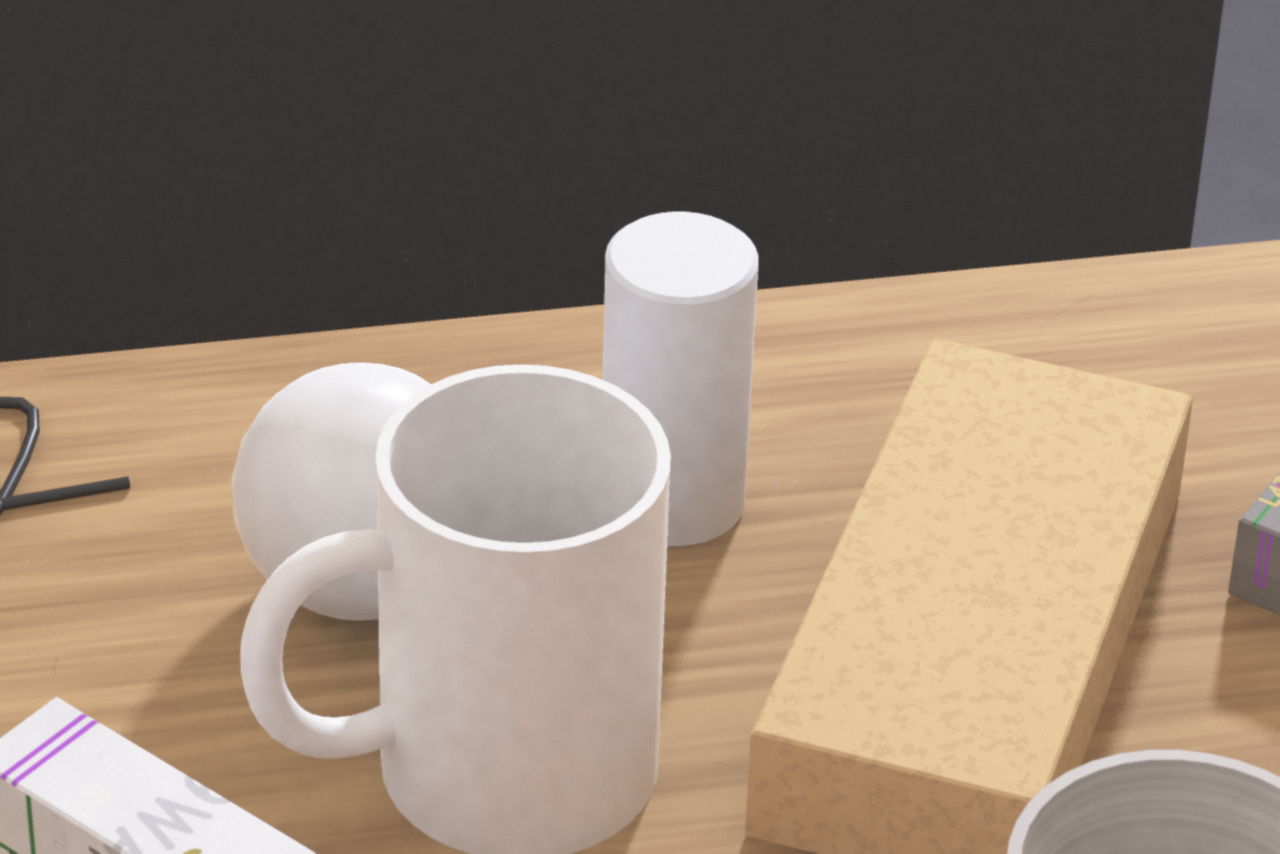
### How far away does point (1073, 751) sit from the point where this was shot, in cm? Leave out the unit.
103.3

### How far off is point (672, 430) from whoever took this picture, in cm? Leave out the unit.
109.2

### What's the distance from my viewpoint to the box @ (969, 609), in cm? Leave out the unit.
104.7

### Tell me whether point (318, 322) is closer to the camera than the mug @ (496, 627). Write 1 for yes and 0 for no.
0

